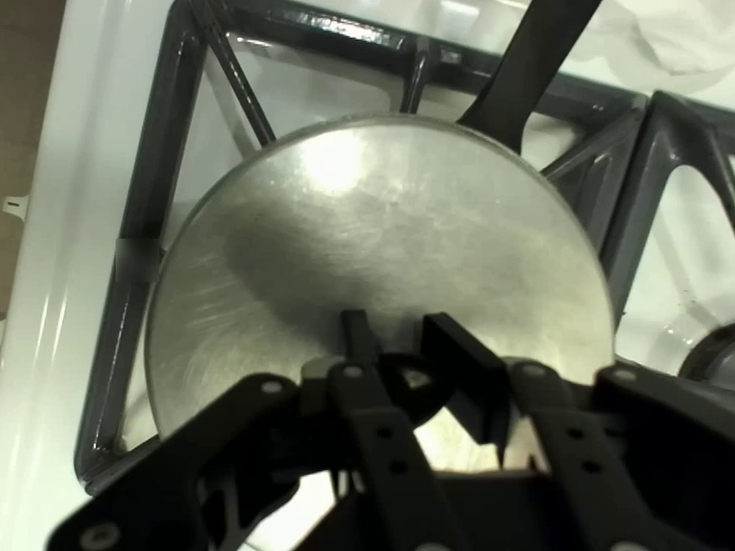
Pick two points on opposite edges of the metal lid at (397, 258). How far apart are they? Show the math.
Physical span: about 13.1 cm
Opposite edges: (155, 289), (585, 235)
Span in pixels = sqrt((585 - 155)^2 + (289 - 235)^2) = 433 px
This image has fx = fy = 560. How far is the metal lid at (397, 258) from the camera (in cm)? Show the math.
Depth = focal length * physical span / span in pixels = 560 * 13.1 / 433 = 16.9 cm
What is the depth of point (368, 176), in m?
0.166
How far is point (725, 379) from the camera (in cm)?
27.7
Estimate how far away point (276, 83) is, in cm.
27.9
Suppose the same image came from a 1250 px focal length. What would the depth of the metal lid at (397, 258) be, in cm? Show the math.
Depth = focal length * physical span / span in pixels = 1250 * 13.1 / 433 = 37.8 cm
